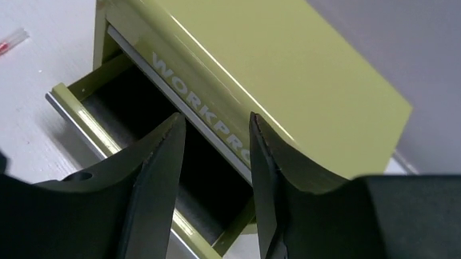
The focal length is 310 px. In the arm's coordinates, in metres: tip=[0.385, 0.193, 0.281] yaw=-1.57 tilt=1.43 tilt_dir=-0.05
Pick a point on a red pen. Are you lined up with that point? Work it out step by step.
Red pen: pixel (20, 33)
Going straight down, the gripper lands at: (184, 156)
Error right in the picture: about -0.177 m
Error up in the picture: about 0.192 m
Picture right, in the arm's axes = (cos(yaw), sin(yaw)) = (cos(-1.57), sin(-1.57)) = (0.001, -1.000)
Picture up, in the arm's axes = (-sin(yaw), cos(yaw)) = (1.000, 0.001)
Move = error right * picture right + error up * picture up = -0.177 * (0.001, -1.000) + 0.192 * (1.000, 0.001) = (0.192, 0.177) m
Target = tip + move = (0.385, 0.193) + (0.192, 0.177) = (0.577, 0.370) m
Length of the move = sqrt(0.192^2 + 0.177^2) = 0.261 m
Lined up (within 0.02 m)? 0.261 >= 0.02, so no
